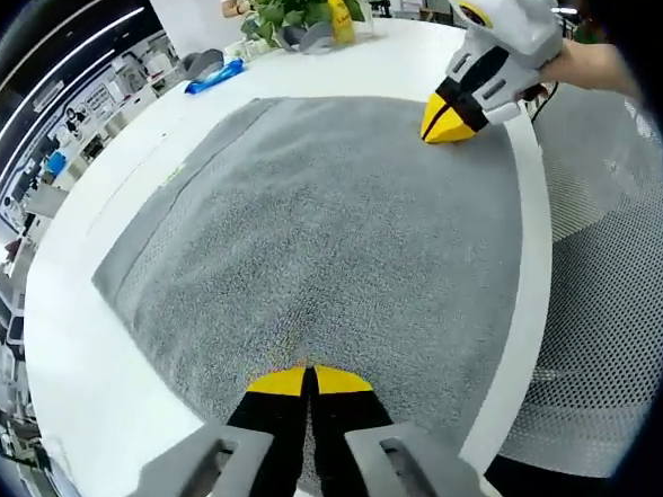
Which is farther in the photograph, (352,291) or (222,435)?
(352,291)

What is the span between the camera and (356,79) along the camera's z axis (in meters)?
0.305

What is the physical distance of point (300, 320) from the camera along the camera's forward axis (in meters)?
0.133

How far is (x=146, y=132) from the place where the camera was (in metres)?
0.412

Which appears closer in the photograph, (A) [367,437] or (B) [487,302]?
(A) [367,437]

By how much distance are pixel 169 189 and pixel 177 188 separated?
0.017 metres

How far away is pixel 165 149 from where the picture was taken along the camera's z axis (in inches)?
12.03

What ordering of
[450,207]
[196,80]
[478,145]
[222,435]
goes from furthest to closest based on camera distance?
[196,80]
[478,145]
[450,207]
[222,435]

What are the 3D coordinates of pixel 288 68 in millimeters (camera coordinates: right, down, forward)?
(-86, -390, 399)

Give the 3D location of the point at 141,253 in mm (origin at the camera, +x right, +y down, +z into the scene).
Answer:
(-194, 2, 188)

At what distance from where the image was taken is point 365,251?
0.490 feet

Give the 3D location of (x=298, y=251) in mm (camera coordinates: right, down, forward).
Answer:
(-22, 2, 156)

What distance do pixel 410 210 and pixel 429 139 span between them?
0.089 m

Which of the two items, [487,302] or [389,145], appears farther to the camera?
[389,145]

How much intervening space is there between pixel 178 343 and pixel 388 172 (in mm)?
206

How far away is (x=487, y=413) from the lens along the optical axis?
90 millimetres

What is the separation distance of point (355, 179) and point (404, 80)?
0.250 metres

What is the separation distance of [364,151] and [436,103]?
0.086m

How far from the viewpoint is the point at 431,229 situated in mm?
151

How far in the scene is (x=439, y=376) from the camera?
10.6 cm

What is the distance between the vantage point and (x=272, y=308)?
0.456 ft

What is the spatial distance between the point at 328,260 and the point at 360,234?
0.027 meters

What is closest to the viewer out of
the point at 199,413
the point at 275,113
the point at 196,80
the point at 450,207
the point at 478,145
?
the point at 199,413
